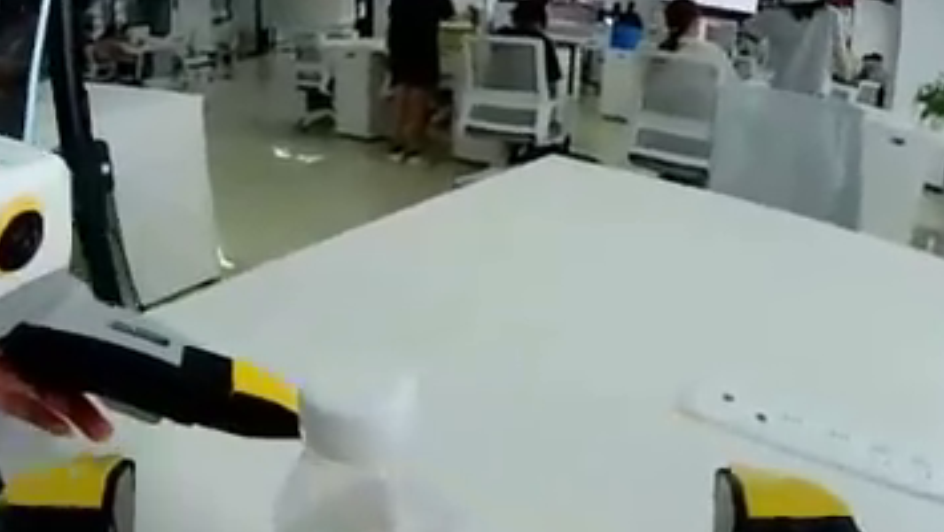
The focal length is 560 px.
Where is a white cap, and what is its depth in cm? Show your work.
Pixel: (357, 424)
Edge pixels: (304, 426), (413, 418)
Size in the image = √((413 − 304)² + (426 − 418)²) = 109 px
Real size ≈ 2.9 cm
Distance from the camera = focal length × real size ÷ size in the image = 560 × 2.9 ÷ 109 = 14.9 cm
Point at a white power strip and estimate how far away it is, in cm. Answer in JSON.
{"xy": [783, 429], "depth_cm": 34.1}
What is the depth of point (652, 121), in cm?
241.2
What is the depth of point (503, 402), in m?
0.399
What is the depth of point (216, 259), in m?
2.093
